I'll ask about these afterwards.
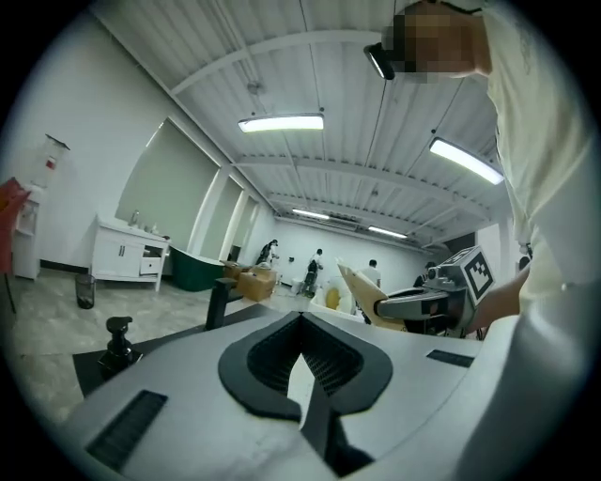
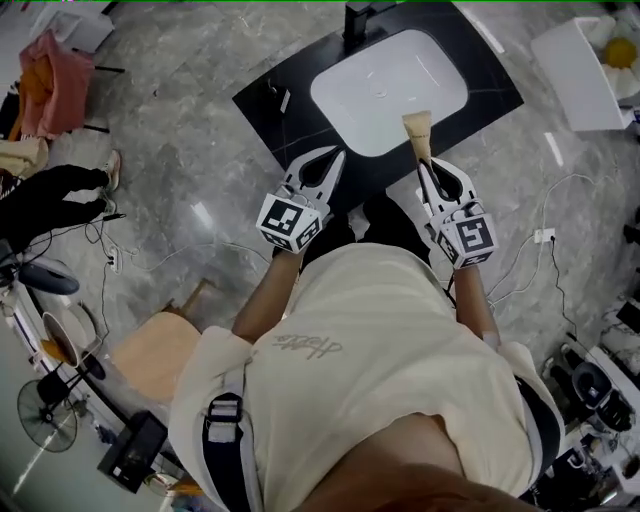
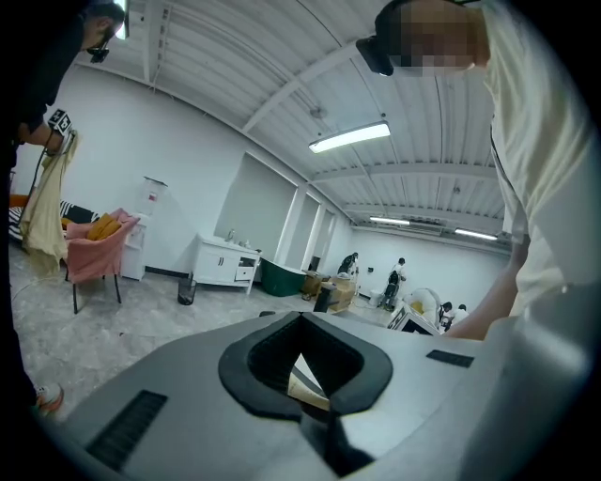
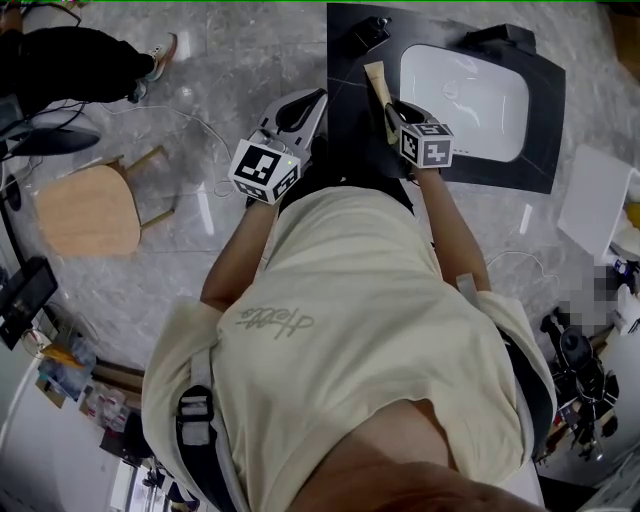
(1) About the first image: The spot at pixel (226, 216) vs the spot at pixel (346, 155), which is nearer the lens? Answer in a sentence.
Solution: Measured from the camera, the closer of the spot at pixel (226, 216) and the spot at pixel (346, 155) is the spot at pixel (346, 155).
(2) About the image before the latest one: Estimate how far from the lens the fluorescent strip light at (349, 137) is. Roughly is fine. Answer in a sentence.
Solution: The photo places the fluorescent strip light at (349, 137) at a depth of 5 ft.
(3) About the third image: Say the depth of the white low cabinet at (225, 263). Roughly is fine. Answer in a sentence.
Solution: Seen from the camera, the white low cabinet at (225, 263) lies at a depth of 7 ft.
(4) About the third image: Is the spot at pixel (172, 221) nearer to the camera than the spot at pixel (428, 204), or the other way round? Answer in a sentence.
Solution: In the comparison between the spot at pixel (428, 204) and the spot at pixel (172, 221), the closer to the camera is the spot at pixel (172, 221).
